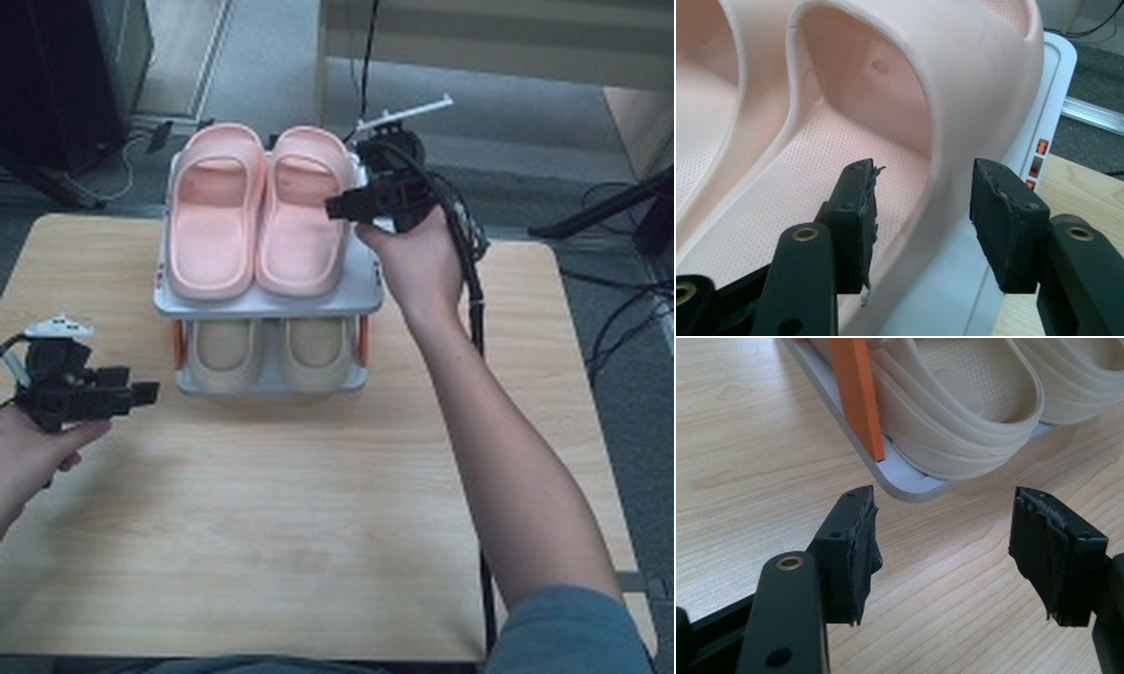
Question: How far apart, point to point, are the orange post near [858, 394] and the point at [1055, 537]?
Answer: roughly 129 millimetres

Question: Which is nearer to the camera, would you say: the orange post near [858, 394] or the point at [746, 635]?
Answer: the point at [746, 635]

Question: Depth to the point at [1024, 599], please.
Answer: roughly 181 millimetres

